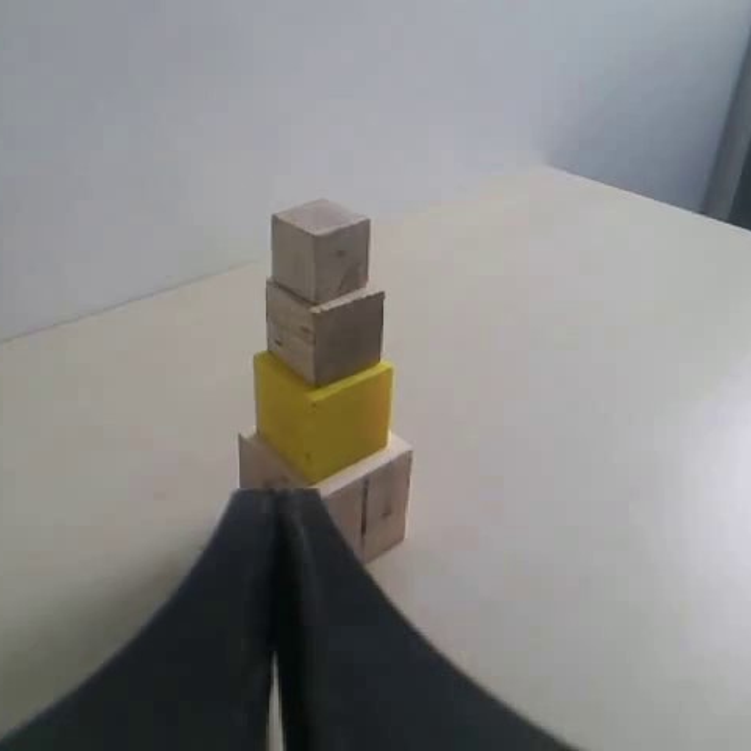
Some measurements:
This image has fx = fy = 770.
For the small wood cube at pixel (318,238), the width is 0.05 m.
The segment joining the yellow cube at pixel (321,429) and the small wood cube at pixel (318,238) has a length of 0.11 m.
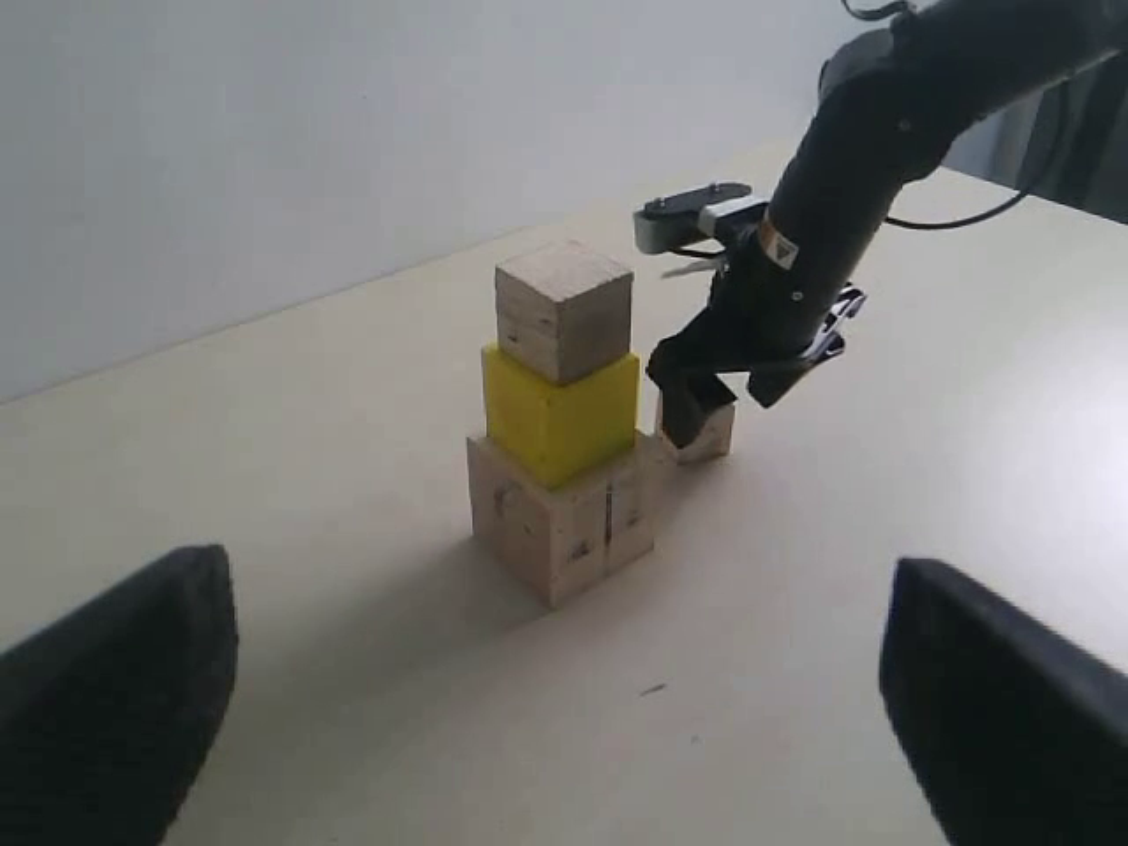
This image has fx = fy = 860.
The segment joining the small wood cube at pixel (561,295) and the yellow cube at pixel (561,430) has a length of 0.07 m.
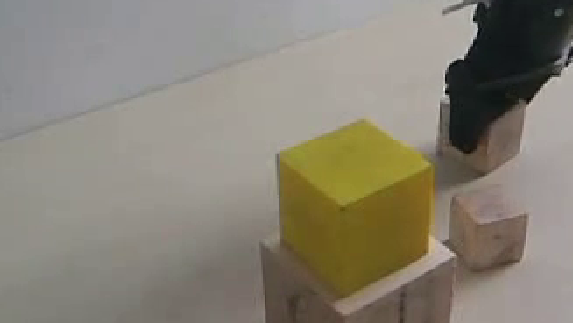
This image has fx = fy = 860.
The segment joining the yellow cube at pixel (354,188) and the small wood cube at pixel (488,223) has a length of 0.17 m.
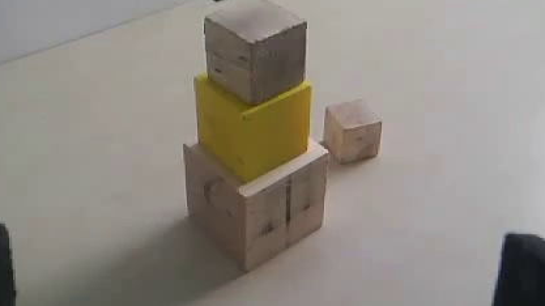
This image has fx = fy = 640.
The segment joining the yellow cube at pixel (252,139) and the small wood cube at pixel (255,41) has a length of 0.07 m.
